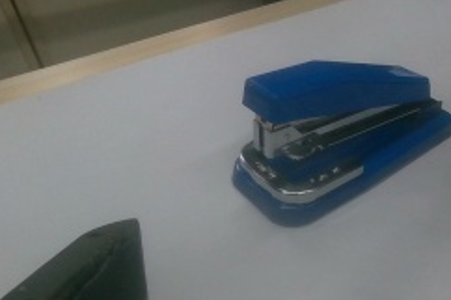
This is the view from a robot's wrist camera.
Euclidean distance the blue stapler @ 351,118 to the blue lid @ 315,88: 36 mm
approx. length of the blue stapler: 111 mm
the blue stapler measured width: 69 mm
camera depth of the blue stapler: 206 mm
